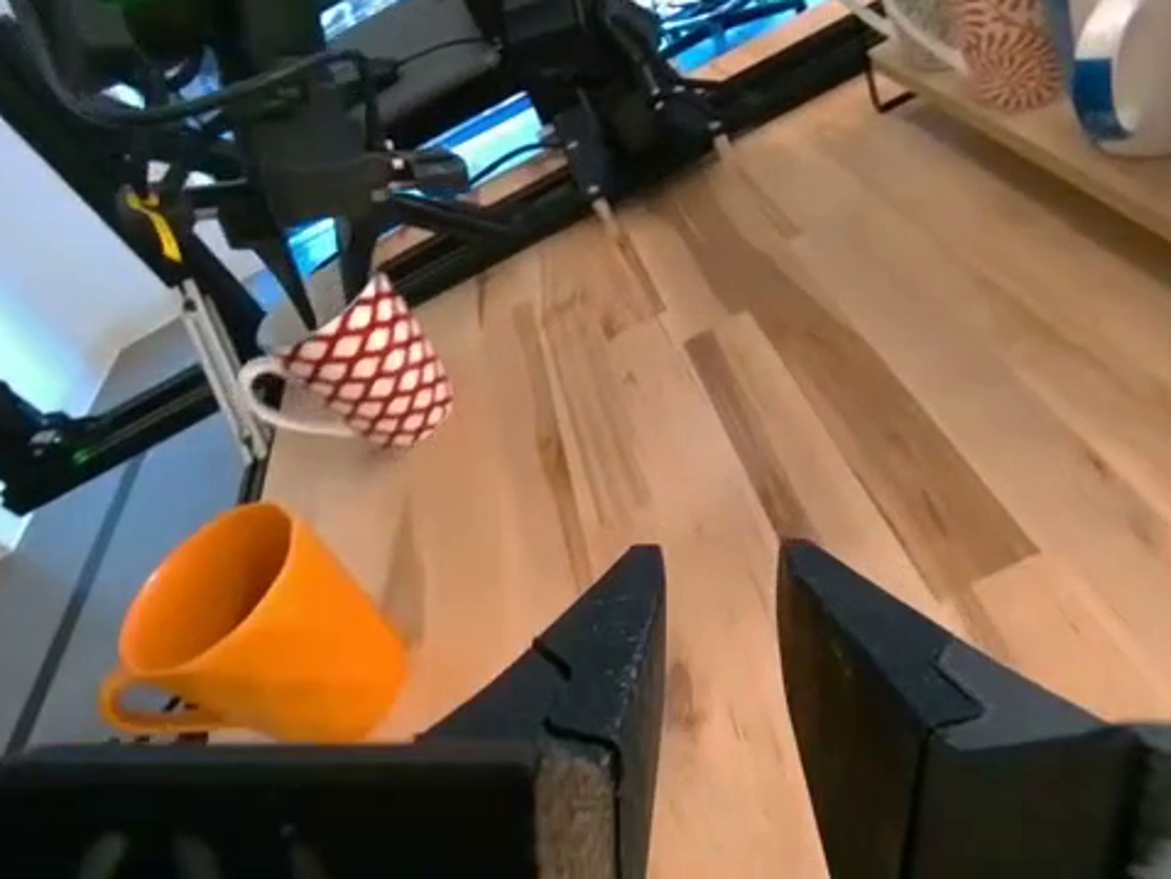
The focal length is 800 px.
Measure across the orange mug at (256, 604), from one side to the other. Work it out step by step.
True span ≈ 9.7 cm
Edge pixels: (250, 729), (261, 506)
Span in the image = √((261 − 250)² + (729 − 506)²) = 223 px
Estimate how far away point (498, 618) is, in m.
0.392
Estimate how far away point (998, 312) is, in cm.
39.6
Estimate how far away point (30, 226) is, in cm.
300.6
